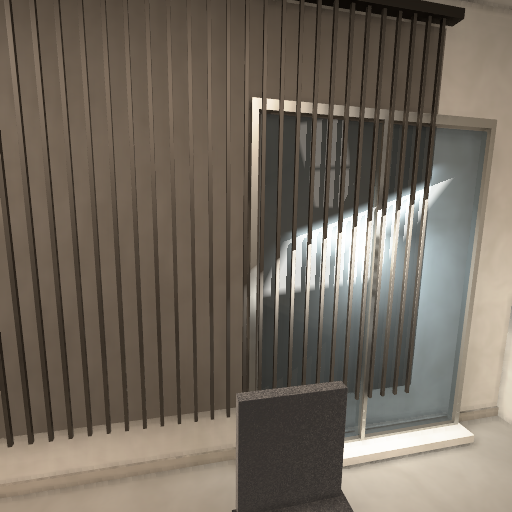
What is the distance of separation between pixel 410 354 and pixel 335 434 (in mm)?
1176

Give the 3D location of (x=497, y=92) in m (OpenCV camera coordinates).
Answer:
(1.754, -1.188, 2.295)

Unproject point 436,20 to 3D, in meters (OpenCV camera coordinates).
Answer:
(1.119, -1.460, 1.959)

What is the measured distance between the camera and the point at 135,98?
67.33 inches

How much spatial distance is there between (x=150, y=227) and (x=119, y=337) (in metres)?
0.69

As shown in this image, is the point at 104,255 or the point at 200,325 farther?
the point at 200,325

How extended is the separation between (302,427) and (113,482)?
1.54 meters

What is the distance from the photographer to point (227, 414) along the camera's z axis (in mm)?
2031

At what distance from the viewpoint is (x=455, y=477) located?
214.3 centimetres

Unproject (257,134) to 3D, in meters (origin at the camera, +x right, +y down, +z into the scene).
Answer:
(0.009, -0.706, 1.835)

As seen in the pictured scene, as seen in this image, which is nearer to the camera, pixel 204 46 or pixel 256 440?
pixel 256 440

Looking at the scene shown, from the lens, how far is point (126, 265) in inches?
72.31

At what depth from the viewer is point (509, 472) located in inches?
86.23

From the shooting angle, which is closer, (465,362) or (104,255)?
(104,255)

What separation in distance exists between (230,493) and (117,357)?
1121 mm

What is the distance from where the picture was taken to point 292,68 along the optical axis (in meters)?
1.87

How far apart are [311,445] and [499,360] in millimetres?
2292

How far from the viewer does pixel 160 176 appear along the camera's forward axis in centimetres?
180.1

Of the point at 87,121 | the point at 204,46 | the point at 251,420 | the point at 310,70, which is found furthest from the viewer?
the point at 310,70

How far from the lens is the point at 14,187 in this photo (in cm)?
165.1

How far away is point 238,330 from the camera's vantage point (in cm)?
205.5

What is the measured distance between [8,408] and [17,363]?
0.777ft

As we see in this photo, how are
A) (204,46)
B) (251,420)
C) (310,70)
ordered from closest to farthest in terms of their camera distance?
(251,420) < (204,46) < (310,70)
